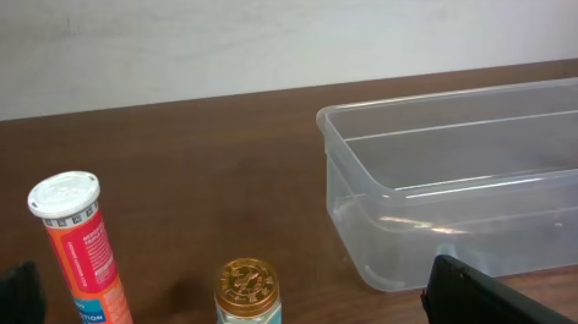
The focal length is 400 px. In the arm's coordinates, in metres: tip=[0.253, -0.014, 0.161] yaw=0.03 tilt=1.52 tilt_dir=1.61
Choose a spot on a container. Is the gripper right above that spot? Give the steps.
Container: pixel (483, 182)
Going straight down, the gripper lands: below the image
Gap right in the image ~ 0.152 m
Gap up in the image ~ 0.141 m
Image right, in the arm's axes = (cos(yaw), sin(yaw)) = (cos(0.03), sin(0.03)) = (1.000, 0.030)
Image up, in the arm's axes = (-sin(yaw), cos(yaw)) = (-0.030, 1.000)
Move = gap right * image right + gap up * image up = 0.152 * (1.000, 0.030) + 0.141 * (-0.030, 1.000) = (0.148, 0.146) m
Goal = tip + move = (0.253, -0.014) + (0.148, 0.146) = (0.401, 0.132) m
Distance to move = sqrt(0.148**2 + 0.146**2) = 0.208 m
Lined up (within 0.02 m)? 0.208 >= 0.02, so no
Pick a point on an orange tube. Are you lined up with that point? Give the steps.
Orange tube: pixel (86, 267)
Going straight down, the gripper lands: below the image
Gap right in the image ~ -0.085 m
Gap up in the image ~ 0.082 m
Image right, in the arm's axes = (cos(yaw), sin(yaw)) = (cos(0.03), sin(0.03)) = (1.000, 0.030)
Image up, in the arm's axes = (-sin(yaw), cos(yaw)) = (-0.030, 1.000)
Move = gap right * image right + gap up * image up = -0.085 * (1.000, 0.030) + 0.082 * (-0.030, 1.000) = (-0.087, 0.079) m
Goal = tip + move = (0.253, -0.014) + (-0.087, 0.079) = (0.166, 0.065) m
Distance to move = sqrt((-0.087)**2 + 0.079**2) = 0.118 m
Lined up (within 0.02 m)? 0.118 >= 0.02, so no
